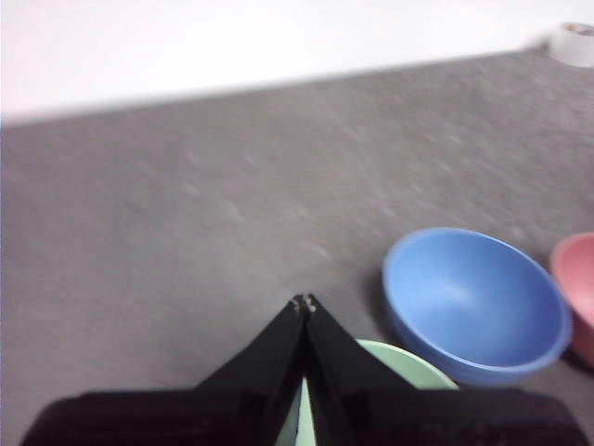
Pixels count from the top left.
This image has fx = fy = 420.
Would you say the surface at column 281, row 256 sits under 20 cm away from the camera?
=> no
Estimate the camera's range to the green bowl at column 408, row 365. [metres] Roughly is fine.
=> 0.31 m
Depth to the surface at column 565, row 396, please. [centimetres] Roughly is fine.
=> 37 cm
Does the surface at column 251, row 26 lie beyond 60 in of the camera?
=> no
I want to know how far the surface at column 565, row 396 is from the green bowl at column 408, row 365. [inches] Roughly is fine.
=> 7 in
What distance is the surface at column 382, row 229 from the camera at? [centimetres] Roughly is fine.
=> 53 cm
